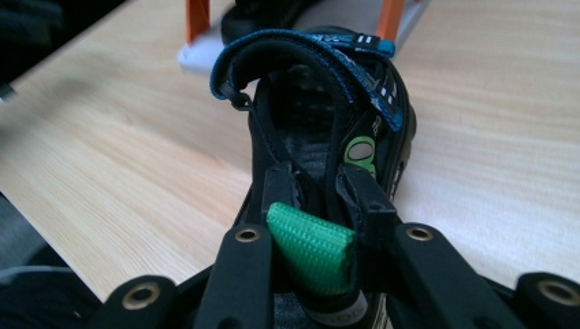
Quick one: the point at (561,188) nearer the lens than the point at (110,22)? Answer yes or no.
Yes

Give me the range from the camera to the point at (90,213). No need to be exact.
0.25 m

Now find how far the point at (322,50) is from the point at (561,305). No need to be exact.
0.09 m

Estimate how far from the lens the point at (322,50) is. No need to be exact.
0.10 m

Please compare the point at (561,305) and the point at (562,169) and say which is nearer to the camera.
The point at (561,305)

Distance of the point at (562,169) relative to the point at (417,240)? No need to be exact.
0.16 m

